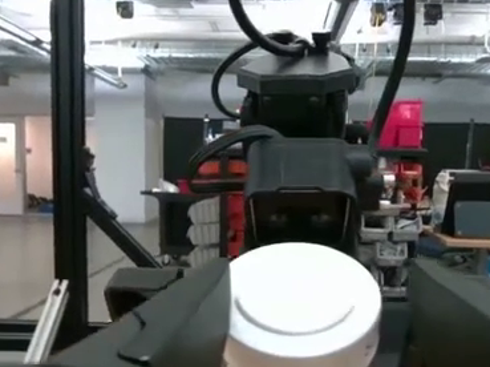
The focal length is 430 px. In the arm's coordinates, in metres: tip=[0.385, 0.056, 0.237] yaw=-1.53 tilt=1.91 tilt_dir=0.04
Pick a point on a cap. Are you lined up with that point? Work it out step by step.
Cap: at (303, 305)
Where the gripper would land if lowered vertically: (316, 301)
Offset right in the image ≈ -0.004 m
Offset up in the image ≈ -0.002 m
Image right, in the arm's axes = (cos(yaw), sin(yaw)) = (cos(-1.53), sin(-1.53)) = (0.041, -0.999)
Image up, in the arm's axes = (-sin(yaw), cos(yaw)) = (0.999, 0.041)
Move = offset right × image right + offset up × image up = -0.004 × (0.041, -0.999) + (-0.002) × (0.999, 0.041) = (-0.002, 0.004) m
Goal = tip + move = (0.385, 0.056) + (-0.002, 0.004) = (0.383, 0.060) m
Distance to move = √((-0.002)² + 0.004²) = 0.004 m
Lined up (within 0.02 m)? 0.004 < 0.02, so yes
